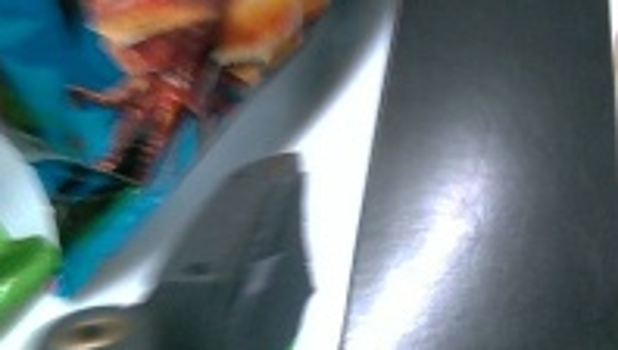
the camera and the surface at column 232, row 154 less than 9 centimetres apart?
nope

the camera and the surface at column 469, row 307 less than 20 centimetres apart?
yep

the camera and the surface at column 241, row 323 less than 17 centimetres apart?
yep

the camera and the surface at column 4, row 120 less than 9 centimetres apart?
nope

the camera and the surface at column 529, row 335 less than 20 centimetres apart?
yep

